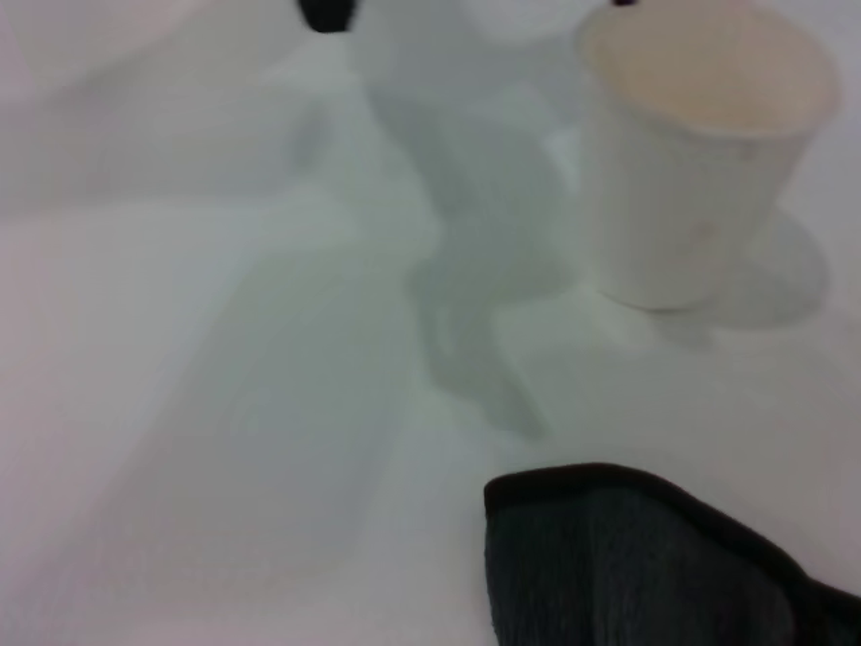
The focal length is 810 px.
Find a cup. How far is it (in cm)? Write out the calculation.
Location: (700, 162)
Edges: (582, 156), (803, 150)
Size in the image = √((803 - 582)² + (156 - 150)²) = 221 px
Physical size ≈ 6.3 cm
Depth = focal length · physical size / size in the image = 810 · 6.3 / 221 = 23.1 cm
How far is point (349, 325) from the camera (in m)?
0.281
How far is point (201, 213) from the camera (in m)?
0.315
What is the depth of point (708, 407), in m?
0.260
